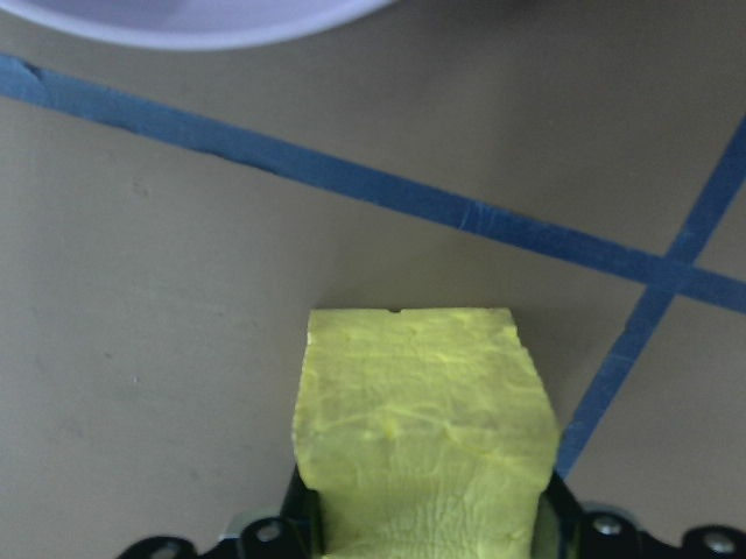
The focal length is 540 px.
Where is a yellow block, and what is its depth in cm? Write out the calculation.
Location: (426, 436)
Edge pixels: (294, 433), (557, 433)
Size in pixels = 557 − 294 = 263 px
Actual size ≈ 5.9 cm
Depth = focal length × actual size ÷ size in pixels = 540 × 5.9 ÷ 263 = 12.1 cm
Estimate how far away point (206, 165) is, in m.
0.151
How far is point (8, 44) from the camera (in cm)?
13.8
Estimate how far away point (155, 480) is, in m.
0.199
